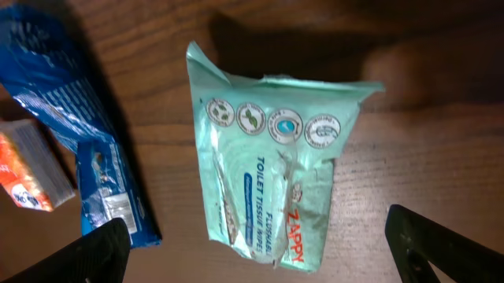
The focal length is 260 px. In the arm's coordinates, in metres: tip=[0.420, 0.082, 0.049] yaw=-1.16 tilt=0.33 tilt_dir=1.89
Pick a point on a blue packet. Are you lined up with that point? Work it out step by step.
Blue packet: pixel (46, 78)
Where the gripper would land: (267, 196)
Gap right in the image ~ -0.129 m
Gap up in the image ~ 0.046 m
Image right, in the arm's axes = (cos(yaw), sin(yaw)) = (cos(-1.16), sin(-1.16)) = (0.399, -0.917)
Image up, in the arm's axes = (-sin(yaw), cos(yaw)) = (0.917, 0.399)
Move = gap right * image right + gap up * image up = -0.129 * (0.399, -0.917) + 0.046 * (0.917, 0.399) = (-0.009, 0.137) m
New position = tip + move = (0.420, 0.082) + (-0.009, 0.137) = (0.411, 0.219) m
Length of the move = sqrt((-0.009)**2 + 0.137**2) = 0.137 m
Lined up (within 0.02 m)? 0.137 >= 0.02, so no
